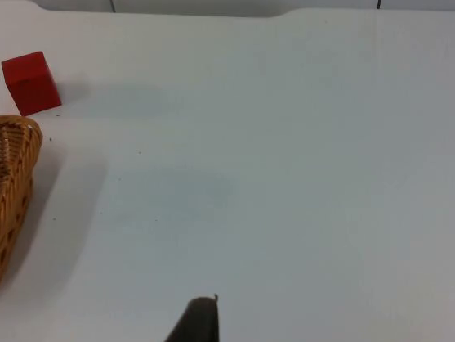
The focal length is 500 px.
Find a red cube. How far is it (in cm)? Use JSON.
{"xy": [32, 83], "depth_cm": 57.5}
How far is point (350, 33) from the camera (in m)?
0.683
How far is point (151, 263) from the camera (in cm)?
45.9
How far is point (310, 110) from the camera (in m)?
0.587
